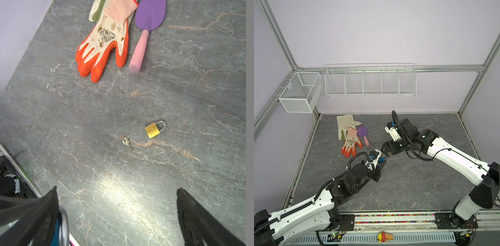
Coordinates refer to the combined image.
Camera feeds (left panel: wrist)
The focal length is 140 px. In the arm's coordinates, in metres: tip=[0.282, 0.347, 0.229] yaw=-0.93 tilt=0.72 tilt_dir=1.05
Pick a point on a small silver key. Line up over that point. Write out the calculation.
Small silver key: pixel (127, 143)
Where the gripper would land: (148, 162)
Offset right in the picture ≈ -0.044 m
Offset up in the picture ≈ 0.038 m
Picture right, in the arm's axes = (cos(yaw), sin(yaw)) = (cos(-0.93), sin(-0.93)) = (0.598, -0.802)
Picture up, in the arm's axes = (-sin(yaw), cos(yaw)) = (0.802, 0.598)
Move = offset right × picture right + offset up × picture up = -0.044 × (0.598, -0.802) + 0.038 × (0.802, 0.598) = (0.004, 0.058) m
New position = tip + move = (0.282, 0.347) + (0.004, 0.058) = (0.286, 0.405) m
Distance to move = √(0.004² + 0.058²) = 0.058 m
Lined up before moving (within 0.02 m)? 0.058 ≥ 0.02, so no
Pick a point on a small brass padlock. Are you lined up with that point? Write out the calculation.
Small brass padlock: pixel (153, 129)
Where the gripper would land: (148, 162)
Offset right in the picture ≈ 0.014 m
Offset up in the picture ≈ 0.063 m
Picture right, in the arm's axes = (cos(yaw), sin(yaw)) = (cos(-0.93), sin(-0.93)) = (0.598, -0.802)
Picture up, in the arm's axes = (-sin(yaw), cos(yaw)) = (0.802, 0.598)
Move = offset right × picture right + offset up × picture up = 0.014 × (0.598, -0.802) + 0.063 × (0.802, 0.598) = (0.059, 0.026) m
New position = tip + move = (0.282, 0.347) + (0.059, 0.026) = (0.341, 0.373) m
Distance to move = √(0.059² + 0.026²) = 0.064 m
Lined up (within 0.02 m)? 0.064 ≥ 0.02, so no
